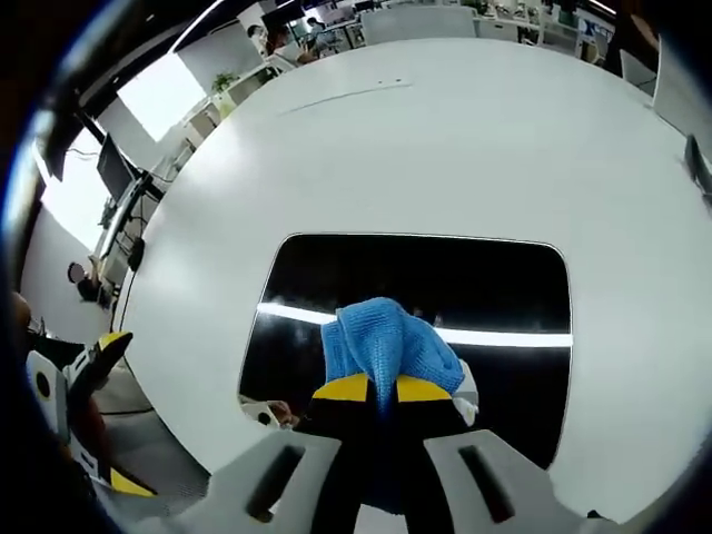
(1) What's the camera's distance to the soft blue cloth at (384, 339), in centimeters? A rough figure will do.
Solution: It's roughly 10 cm from the lens.
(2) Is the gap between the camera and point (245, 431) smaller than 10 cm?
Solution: no
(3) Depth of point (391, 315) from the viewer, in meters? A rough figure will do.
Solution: Maybe 0.11 m.
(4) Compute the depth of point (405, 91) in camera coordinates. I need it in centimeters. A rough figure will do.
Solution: It's 29 cm away.
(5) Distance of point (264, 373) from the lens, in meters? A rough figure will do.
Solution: It's 0.15 m away.
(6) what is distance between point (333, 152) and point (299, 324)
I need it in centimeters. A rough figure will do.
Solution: Straight line: 20 cm.
